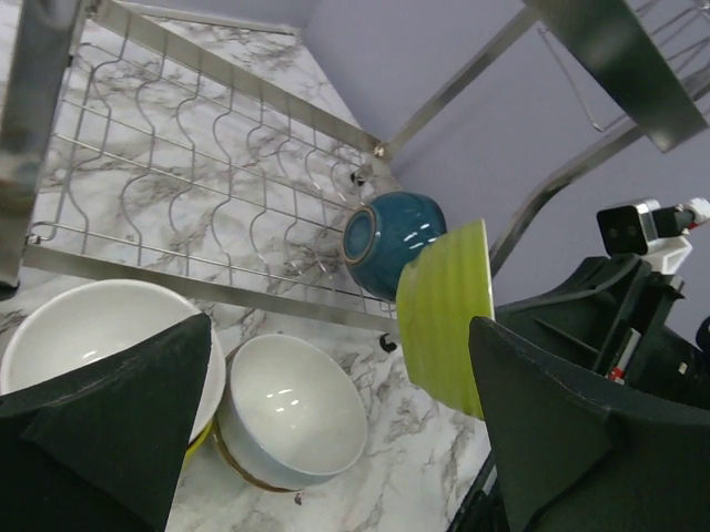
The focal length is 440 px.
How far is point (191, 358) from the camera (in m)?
0.13
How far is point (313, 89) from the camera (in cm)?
70.9
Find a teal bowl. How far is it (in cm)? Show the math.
Position in the image: (388, 238)
Edge pixels: (355, 281), (420, 195)
Size in the image = sqrt((420 - 355)**2 + (281 - 195)**2) = 108 px
Physical size ~ 11.1 cm
Depth = focal length * physical size / size in the image = 440 * 11.1 / 108 = 45.2 cm
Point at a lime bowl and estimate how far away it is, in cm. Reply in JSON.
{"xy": [447, 310], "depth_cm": 20.7}
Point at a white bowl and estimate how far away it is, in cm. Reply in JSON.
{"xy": [291, 408], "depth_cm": 35.7}
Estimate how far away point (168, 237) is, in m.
0.42
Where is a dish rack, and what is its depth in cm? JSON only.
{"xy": [222, 166], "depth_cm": 50.5}
